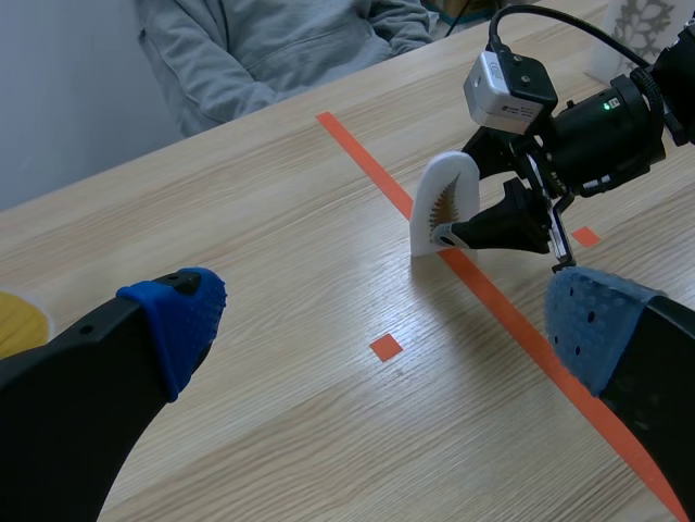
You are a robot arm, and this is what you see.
For this image, is the surface at [264, 374] less than 10 cm away from the camera? Write 1 for yes and 0 for no.
Answer:
0
Tell which is farther away: the surface at [445, 480] or the surface at [118, 30].
Answer:
the surface at [118, 30]
Looking at this photo, would you say the surface at [274, 290] is nearer to the camera than the surface at [135, 198]? Write 1 for yes and 0 for no.
Answer:
1
Estimate how far the surface at [135, 198] lies from the surface at [274, 290] in the physical scene. A rough figure will do.
Answer:
23 cm
please estimate depth for the surface at [276, 496]
A rough figure will do.
Answer:
29 cm
Report the depth value at the surface at [311, 405]. A rough figure will do.
Answer:
33 cm
What's the length of the vector from the surface at [311, 405] to the surface at [264, 374]? A rough figure will do.
Answer:
5 cm
